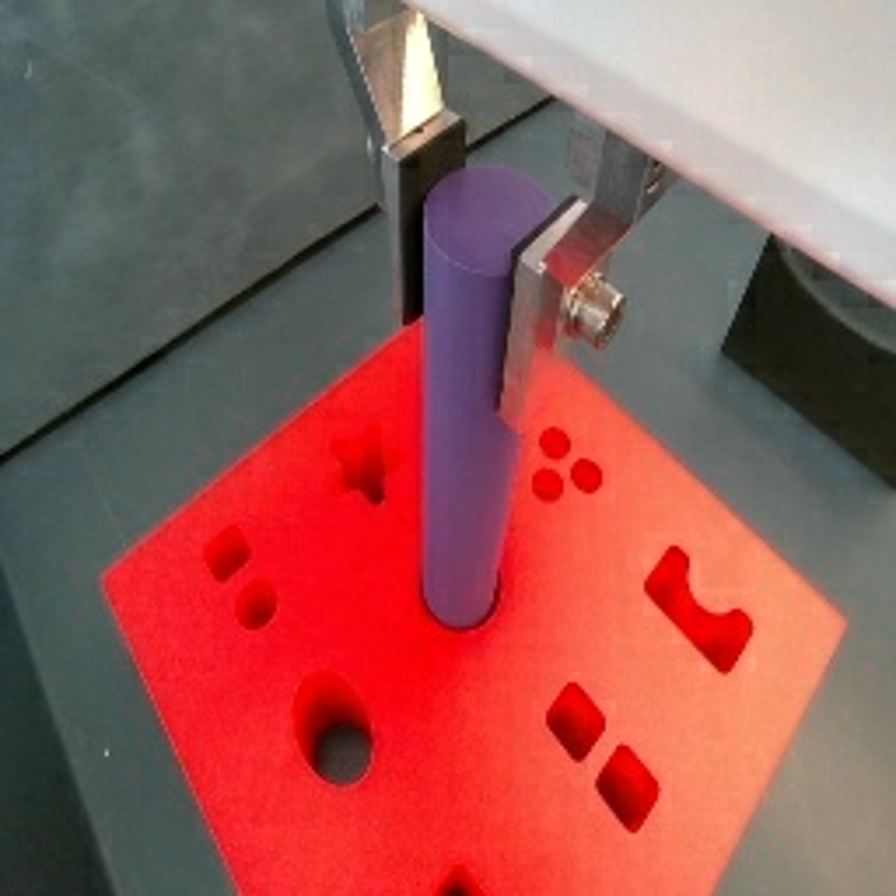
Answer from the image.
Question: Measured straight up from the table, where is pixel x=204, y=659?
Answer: 4.9 cm.

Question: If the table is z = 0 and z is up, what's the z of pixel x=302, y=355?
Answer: 0.0 cm.

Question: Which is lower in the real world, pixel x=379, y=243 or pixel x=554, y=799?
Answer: Pixel x=379, y=243.

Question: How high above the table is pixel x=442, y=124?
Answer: 19.3 cm.

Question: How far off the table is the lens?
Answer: 26.1 cm.

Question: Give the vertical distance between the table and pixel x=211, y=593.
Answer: 4.9 cm.

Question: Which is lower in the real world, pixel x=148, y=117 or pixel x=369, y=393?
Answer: Pixel x=369, y=393.

